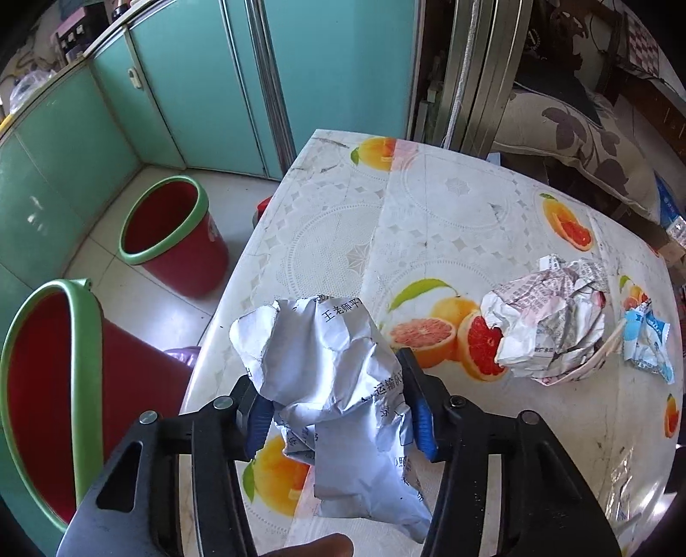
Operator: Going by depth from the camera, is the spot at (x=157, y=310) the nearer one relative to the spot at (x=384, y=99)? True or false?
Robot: False.
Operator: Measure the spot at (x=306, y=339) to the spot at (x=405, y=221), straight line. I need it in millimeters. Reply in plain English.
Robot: Looks like 122 millimeters.
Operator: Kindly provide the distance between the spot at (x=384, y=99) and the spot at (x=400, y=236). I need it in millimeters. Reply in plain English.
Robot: 447 millimeters
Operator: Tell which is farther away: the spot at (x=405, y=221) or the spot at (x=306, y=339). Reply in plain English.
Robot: The spot at (x=405, y=221).
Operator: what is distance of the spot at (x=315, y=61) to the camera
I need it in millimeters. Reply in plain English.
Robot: Looks like 407 millimeters.
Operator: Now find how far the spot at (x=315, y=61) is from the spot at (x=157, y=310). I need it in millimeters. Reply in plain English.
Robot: 775 millimeters or so.
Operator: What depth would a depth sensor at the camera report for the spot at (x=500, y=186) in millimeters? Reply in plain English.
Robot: 193 millimeters.
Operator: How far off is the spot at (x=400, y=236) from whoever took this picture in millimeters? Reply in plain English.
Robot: It's roughly 171 millimeters from the lens.
